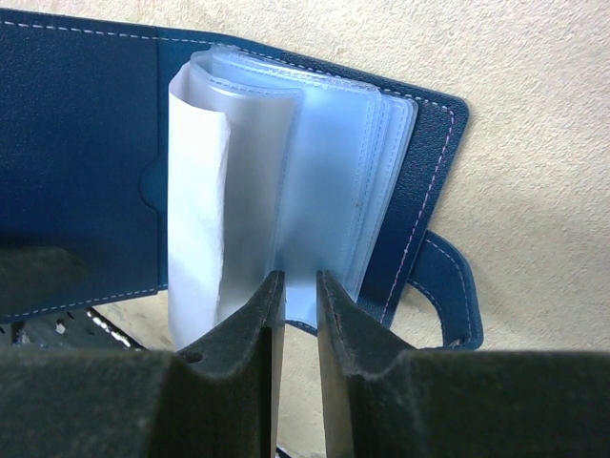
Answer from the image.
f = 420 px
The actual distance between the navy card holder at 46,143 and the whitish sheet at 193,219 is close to 5.0 centimetres.
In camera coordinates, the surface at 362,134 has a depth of 11.9 centimetres.
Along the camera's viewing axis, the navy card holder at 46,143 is 12.2 centimetres out.
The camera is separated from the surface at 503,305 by 13.3 centimetres.
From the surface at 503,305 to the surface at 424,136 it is 6.1 centimetres.
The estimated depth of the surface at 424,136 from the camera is 11.7 centimetres.
